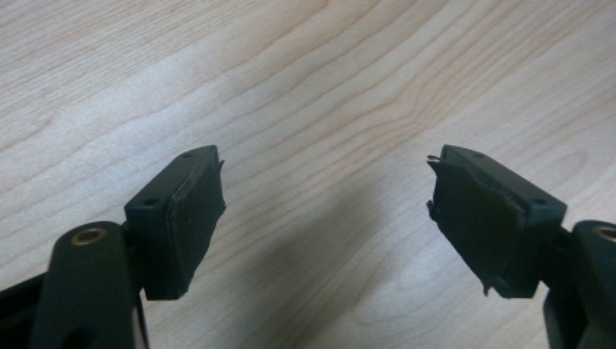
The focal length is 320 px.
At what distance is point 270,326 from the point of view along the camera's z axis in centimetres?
11.5

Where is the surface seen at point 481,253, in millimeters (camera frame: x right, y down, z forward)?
(46, 21, 82)

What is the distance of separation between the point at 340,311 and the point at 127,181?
0.095 meters

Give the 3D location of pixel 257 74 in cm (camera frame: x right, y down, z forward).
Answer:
(-2.1, -4.2, 13.3)

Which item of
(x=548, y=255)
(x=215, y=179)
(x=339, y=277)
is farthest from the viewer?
(x=339, y=277)

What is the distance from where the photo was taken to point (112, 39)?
0.425 ft

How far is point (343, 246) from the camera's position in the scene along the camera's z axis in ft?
0.403

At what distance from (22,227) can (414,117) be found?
0.518 ft

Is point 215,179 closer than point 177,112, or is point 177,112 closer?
point 215,179

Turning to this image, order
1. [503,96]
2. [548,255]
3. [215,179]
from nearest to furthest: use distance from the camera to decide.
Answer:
[548,255]
[215,179]
[503,96]

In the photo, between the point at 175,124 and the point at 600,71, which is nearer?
the point at 175,124

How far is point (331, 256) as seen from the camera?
12.2cm

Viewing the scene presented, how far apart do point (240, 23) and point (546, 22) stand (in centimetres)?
14.6

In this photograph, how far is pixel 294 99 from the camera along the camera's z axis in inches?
5.19

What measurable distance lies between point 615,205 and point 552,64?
69mm

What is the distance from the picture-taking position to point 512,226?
70 millimetres

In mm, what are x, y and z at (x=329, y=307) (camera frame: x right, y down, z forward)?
(8, 50, 118)

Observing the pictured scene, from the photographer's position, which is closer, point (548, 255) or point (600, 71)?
point (548, 255)

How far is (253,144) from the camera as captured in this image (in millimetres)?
127

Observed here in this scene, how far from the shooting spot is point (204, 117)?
127 mm

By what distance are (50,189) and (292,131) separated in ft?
0.309

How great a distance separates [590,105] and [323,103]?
12.5 centimetres

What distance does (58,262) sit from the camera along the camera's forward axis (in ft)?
0.200
